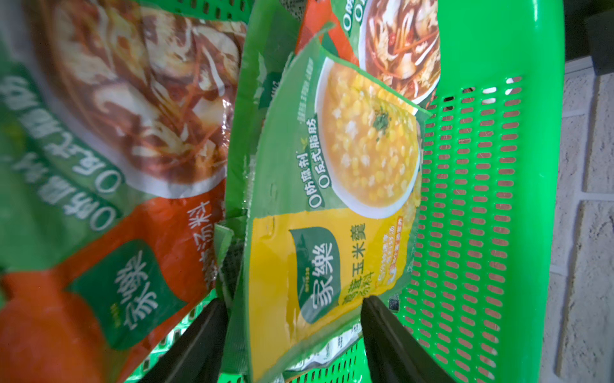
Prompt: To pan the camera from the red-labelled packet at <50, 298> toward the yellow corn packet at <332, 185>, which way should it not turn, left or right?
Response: Left.

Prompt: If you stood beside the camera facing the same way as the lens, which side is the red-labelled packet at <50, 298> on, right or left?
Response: Left.

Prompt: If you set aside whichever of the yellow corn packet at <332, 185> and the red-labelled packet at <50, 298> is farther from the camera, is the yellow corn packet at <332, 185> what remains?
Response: No.

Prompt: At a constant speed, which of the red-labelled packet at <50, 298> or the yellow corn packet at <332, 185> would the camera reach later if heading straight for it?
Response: The yellow corn packet.

